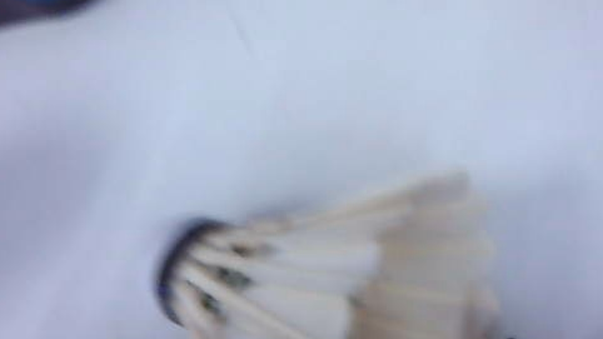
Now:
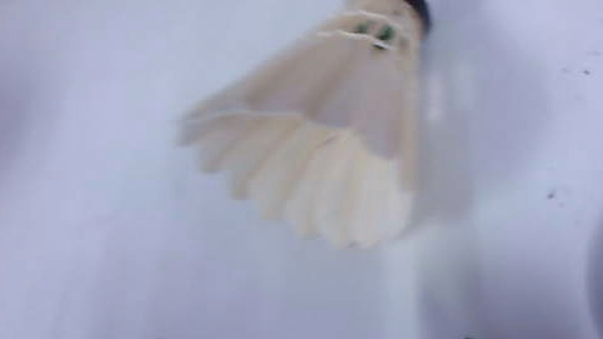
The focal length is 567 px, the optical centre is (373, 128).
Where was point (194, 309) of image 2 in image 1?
out of view
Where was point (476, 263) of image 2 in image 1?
out of view
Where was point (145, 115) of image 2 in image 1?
[243, 206]
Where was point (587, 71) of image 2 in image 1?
out of view
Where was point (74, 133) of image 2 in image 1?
[151, 212]
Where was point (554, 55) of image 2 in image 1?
out of view
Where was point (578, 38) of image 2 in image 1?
out of view
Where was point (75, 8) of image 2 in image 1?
[169, 59]
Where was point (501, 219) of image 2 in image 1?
out of view
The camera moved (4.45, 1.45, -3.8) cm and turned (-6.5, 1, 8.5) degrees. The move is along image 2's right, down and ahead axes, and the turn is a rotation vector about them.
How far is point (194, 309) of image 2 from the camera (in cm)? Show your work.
Same point in image 1: out of view, so can't triangulate
Depth by eye ≈ 17.0 cm
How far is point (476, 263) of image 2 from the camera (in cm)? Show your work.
Same point in image 1: out of view, so can't triangulate
Depth by eye ≈ 14.7 cm
